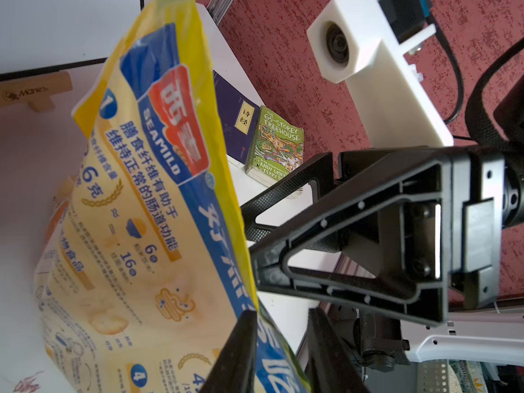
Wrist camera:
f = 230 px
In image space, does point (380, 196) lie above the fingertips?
yes
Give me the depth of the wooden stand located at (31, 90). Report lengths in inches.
9.3 inches
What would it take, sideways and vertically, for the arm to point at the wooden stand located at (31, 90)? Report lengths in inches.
10.0 inches to the left and 2.5 inches up
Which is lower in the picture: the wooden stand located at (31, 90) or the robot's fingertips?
the robot's fingertips
